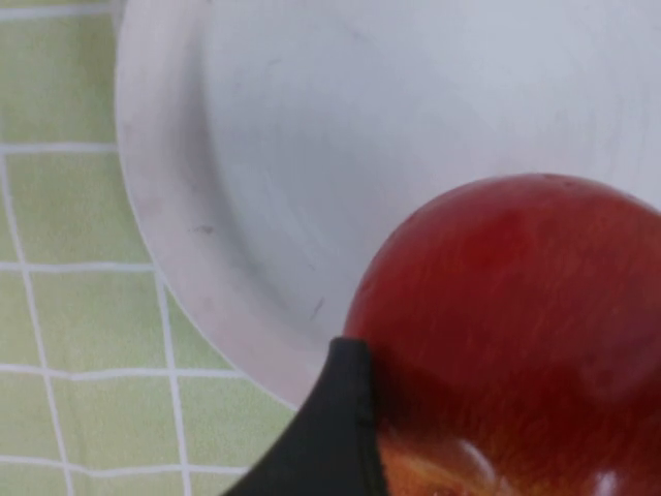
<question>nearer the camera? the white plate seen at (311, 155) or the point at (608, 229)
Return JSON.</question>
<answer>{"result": "point at (608, 229)"}</answer>
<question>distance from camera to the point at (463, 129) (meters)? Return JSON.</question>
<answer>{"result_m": 0.184}</answer>
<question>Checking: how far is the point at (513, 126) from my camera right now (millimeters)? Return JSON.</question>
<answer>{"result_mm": 182}</answer>
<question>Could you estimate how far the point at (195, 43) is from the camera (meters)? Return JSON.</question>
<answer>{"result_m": 0.183}</answer>
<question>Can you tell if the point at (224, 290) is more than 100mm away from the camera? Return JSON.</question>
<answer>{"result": true}</answer>
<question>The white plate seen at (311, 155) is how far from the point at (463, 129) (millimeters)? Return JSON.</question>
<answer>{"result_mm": 46}</answer>
